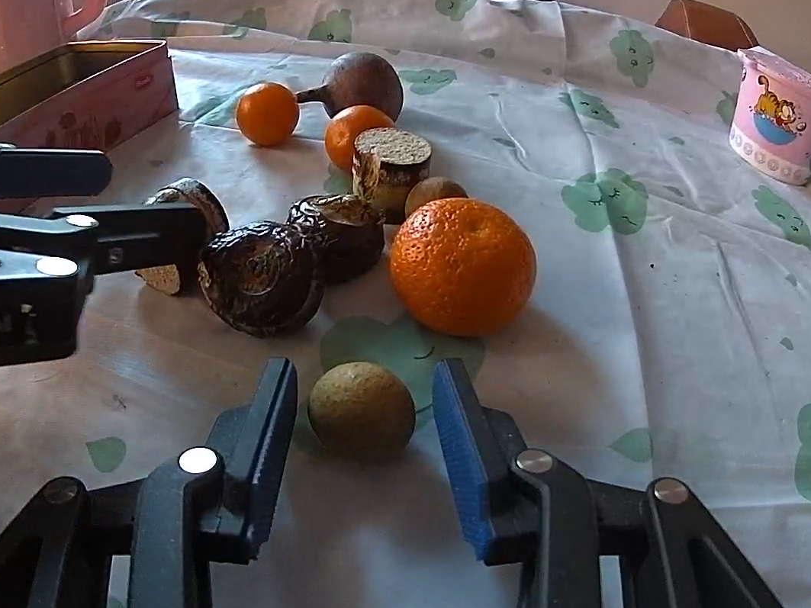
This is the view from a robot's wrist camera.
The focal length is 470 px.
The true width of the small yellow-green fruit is three centimetres.
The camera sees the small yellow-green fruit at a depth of ten centimetres.
